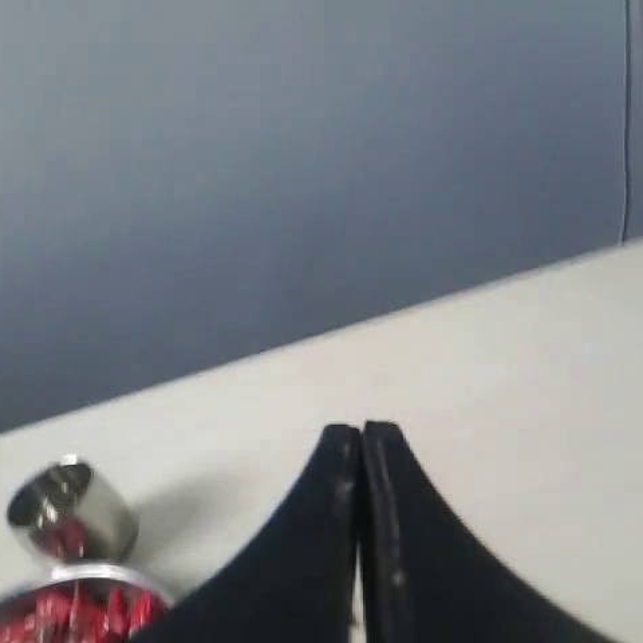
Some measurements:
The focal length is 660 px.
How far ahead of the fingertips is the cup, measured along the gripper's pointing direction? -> 28.6 centimeters.
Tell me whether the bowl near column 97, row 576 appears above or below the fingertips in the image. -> Below.
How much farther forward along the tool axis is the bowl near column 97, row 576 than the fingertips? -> 26.8 centimeters.
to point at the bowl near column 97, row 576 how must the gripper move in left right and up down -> 18.4 centimeters to the left; 27.7 centimeters down.
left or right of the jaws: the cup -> Left.
